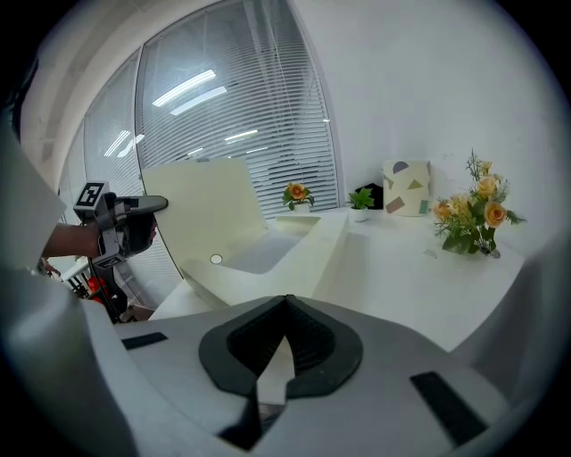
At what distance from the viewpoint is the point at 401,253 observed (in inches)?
8.67

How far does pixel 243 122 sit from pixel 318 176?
0.438m

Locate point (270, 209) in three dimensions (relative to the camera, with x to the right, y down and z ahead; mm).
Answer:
(-79, -95, 659)

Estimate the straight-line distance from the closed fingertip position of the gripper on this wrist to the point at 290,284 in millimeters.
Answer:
41

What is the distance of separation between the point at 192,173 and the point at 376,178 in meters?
0.711

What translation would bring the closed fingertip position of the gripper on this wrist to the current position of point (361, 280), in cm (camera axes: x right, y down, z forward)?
(12.6, 3.0, 8.3)

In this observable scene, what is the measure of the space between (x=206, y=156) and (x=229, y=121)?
0.202 m

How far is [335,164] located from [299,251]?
1.708ft

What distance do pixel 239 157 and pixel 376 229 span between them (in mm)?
628

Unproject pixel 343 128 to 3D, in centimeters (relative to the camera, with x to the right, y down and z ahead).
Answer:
(24.8, -43.8, 49.0)

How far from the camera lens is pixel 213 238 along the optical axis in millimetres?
294

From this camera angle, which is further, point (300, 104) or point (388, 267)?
point (300, 104)

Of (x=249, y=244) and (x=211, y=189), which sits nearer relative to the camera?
(x=211, y=189)

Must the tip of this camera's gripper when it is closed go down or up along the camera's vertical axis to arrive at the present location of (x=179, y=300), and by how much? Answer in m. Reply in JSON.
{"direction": "down", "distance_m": 0.086}

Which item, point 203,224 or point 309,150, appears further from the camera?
point 309,150

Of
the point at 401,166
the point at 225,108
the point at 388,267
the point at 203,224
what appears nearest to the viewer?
the point at 388,267

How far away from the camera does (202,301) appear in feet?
0.648

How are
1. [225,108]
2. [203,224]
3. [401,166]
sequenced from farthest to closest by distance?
[225,108] → [401,166] → [203,224]

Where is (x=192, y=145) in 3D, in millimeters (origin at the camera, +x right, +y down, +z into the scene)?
(-476, -421, 535)

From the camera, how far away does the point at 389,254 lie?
0.744 feet

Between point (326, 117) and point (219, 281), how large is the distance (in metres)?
0.710

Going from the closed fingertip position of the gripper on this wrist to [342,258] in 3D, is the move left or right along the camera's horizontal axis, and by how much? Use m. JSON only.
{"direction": "right", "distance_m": 0.119}

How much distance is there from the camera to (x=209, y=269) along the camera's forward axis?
0.186 metres

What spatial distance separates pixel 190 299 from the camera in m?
0.203

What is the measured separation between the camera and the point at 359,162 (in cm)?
53.6

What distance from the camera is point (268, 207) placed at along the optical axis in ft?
2.153

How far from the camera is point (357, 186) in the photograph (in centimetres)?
57.2
